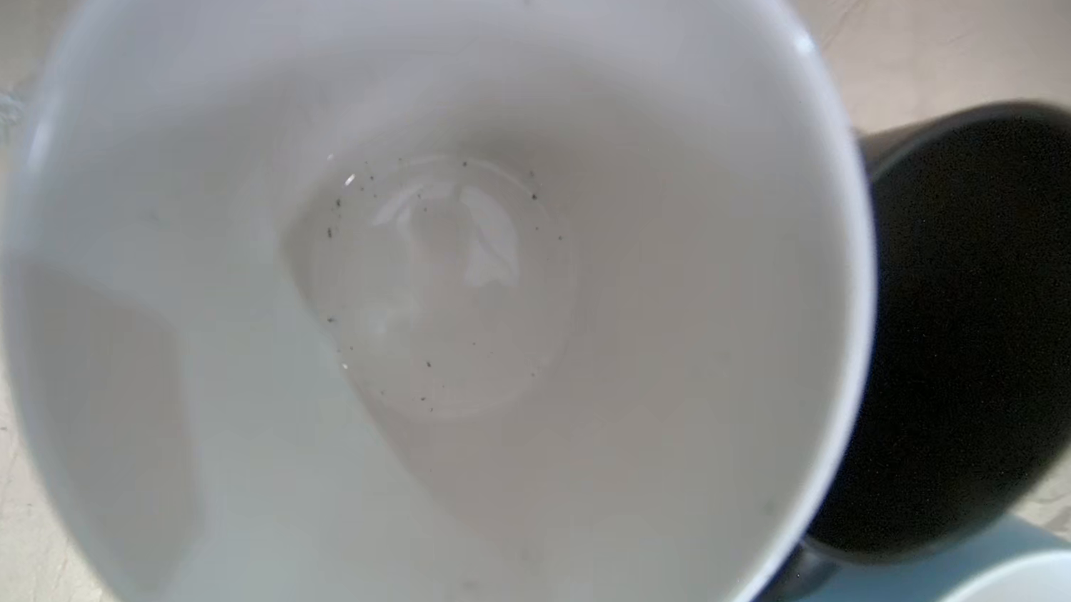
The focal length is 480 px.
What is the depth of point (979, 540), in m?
0.117
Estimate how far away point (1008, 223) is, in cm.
10.7
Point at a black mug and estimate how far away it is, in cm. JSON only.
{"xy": [999, 186], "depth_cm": 10.1}
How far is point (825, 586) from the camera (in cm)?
12.8
